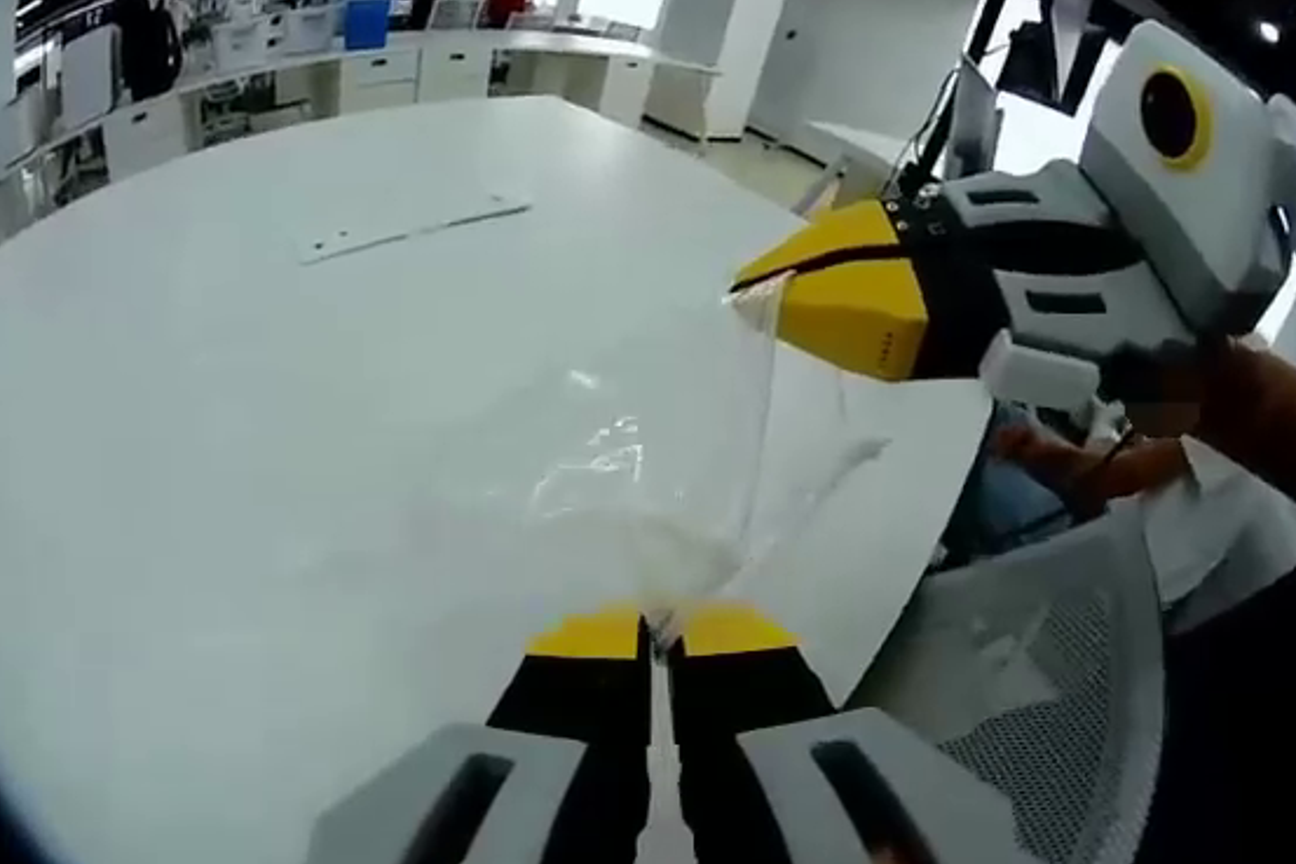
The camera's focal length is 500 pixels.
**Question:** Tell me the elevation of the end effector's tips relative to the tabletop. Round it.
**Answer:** The drop is 15 cm.

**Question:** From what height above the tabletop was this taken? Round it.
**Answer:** The camera is at 27 cm.

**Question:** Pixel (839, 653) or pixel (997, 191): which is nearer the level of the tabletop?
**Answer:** Pixel (839, 653) is lower.

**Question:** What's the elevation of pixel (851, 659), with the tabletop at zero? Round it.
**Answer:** Its height is 0 cm.

